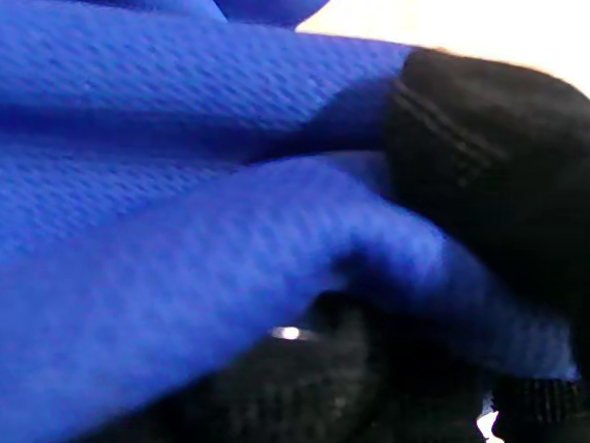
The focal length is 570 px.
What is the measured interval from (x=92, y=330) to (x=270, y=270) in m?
0.020

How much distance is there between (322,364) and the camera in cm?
6.7

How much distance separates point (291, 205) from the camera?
70mm

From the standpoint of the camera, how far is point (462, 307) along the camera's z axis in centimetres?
7.0

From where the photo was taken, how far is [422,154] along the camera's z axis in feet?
0.247

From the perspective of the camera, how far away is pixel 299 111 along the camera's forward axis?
3.64 inches

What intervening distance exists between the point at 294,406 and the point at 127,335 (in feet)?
0.065

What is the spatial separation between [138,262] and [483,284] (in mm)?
41

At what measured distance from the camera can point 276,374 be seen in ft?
0.220

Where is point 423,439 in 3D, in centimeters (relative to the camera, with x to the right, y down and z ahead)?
(2.1, 3.6, 8.9)

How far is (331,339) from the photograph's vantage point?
0.227 ft

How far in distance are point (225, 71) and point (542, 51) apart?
0.567 metres

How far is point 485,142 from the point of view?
6.9 cm

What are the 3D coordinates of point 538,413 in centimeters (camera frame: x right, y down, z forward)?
(4.1, 3.3, 8.8)

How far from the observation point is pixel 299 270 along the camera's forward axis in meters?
0.069

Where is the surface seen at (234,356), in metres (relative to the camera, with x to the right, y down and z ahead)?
(-0.007, 0.016, 0.068)
